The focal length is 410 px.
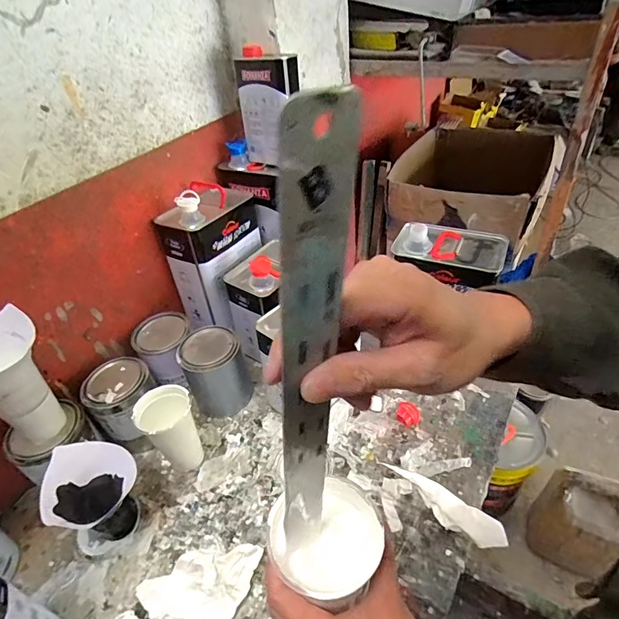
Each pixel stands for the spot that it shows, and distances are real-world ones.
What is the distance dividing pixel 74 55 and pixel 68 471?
0.569m

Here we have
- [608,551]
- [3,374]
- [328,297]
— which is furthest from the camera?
[608,551]

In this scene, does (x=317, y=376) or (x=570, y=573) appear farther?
(x=570, y=573)

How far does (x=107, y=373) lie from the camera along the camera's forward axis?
2.200 feet

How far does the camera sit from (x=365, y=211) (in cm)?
122.9

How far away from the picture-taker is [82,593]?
0.549 meters

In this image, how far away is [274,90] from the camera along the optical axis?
0.710 metres

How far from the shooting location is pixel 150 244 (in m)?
0.747

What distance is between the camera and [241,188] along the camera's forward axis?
81.0 centimetres

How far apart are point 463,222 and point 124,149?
787mm

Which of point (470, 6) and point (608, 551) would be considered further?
point (608, 551)

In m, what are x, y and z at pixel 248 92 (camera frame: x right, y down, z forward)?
(-0.109, -0.389, 0.732)

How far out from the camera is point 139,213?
2.342 ft

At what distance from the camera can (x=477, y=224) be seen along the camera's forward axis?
3.359ft

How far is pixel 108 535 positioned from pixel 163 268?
0.448m

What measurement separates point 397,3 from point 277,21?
13.31 inches

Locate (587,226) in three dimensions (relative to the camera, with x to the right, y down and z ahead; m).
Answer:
(1.640, -0.489, 2.407)

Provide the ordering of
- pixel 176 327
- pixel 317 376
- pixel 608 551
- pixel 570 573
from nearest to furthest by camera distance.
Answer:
pixel 317 376 → pixel 176 327 → pixel 608 551 → pixel 570 573

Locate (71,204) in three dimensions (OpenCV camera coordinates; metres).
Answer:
(-0.353, -0.156, 0.605)

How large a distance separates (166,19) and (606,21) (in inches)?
27.99

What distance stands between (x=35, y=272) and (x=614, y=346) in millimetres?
686

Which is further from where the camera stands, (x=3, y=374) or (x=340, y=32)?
(x=340, y=32)

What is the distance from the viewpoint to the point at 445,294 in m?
0.204
